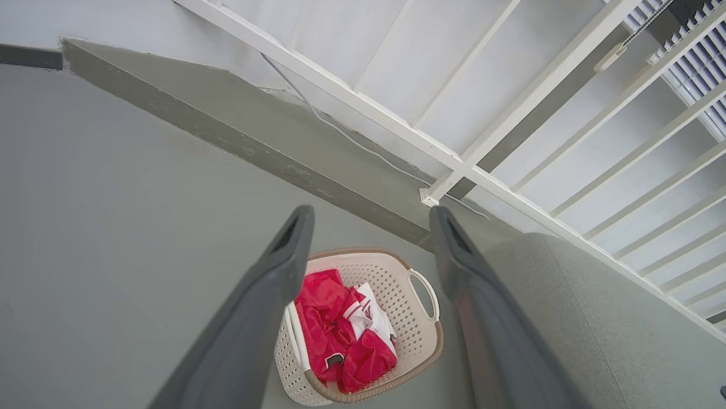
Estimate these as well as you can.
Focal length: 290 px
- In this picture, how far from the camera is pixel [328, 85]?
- 74.2 cm
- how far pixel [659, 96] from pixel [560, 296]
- 69.9 cm
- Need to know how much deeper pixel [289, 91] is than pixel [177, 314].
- 48.3 cm
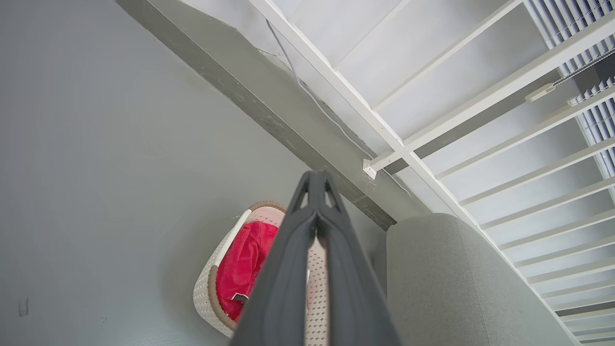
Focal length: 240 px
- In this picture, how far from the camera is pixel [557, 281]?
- 113.5 cm
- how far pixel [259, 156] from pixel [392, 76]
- 50.6 cm
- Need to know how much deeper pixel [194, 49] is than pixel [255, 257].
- 20.2 cm
